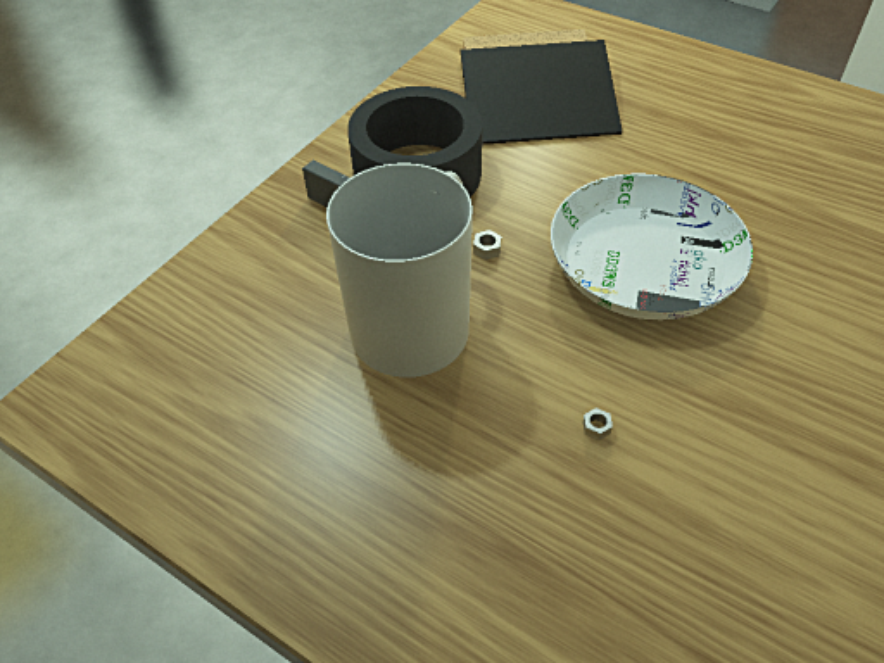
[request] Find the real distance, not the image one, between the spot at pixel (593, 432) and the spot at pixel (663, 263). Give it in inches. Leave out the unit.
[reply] 6
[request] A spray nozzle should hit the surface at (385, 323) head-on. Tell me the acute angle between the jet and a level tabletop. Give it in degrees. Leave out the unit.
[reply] 1
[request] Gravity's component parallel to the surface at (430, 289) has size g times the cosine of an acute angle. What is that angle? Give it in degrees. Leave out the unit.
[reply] 1
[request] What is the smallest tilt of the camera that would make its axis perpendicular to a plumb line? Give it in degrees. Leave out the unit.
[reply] 50
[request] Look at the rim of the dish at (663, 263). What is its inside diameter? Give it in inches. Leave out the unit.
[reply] 5
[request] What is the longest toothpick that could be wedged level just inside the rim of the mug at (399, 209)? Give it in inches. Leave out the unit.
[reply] 3
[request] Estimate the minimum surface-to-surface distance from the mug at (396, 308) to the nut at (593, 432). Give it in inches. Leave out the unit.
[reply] 4
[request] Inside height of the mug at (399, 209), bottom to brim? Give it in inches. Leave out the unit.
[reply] 4
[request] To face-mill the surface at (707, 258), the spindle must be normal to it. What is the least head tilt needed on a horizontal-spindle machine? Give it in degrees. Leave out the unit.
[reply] 90
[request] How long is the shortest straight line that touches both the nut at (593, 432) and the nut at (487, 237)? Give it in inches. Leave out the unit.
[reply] 6
